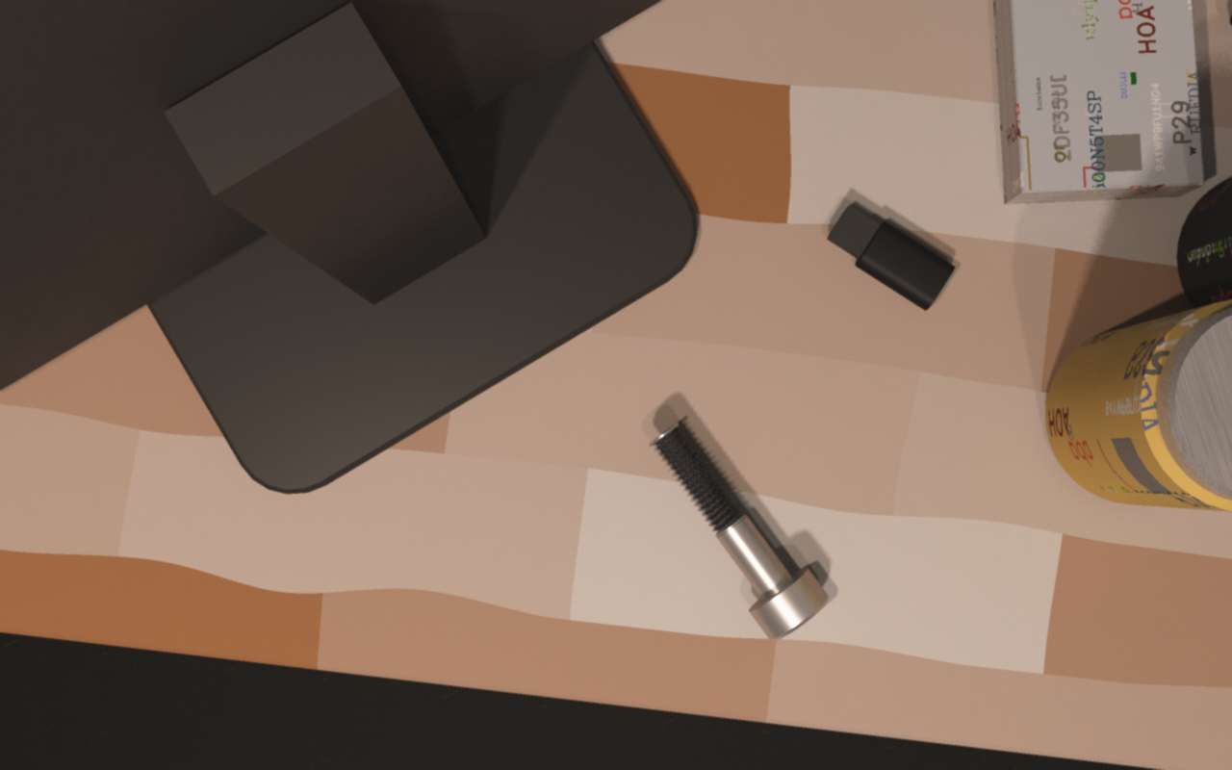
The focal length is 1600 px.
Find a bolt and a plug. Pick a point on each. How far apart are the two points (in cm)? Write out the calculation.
Bolt: at (745, 545), depth ≈ 65.5 cm
Plug: at (891, 257), depth ≈ 67.0 cm
Offset in the image plane ≈ 13.5 cm
Depth offset = 67.0 - 65.5 = 1.5 cm
Total distance = √(offset in the image plane² + depth offset²) = √(13.5² + 1.5²) = 13.6 cm
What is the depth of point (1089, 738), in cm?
67.4
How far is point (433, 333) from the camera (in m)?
0.673
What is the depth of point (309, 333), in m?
0.672
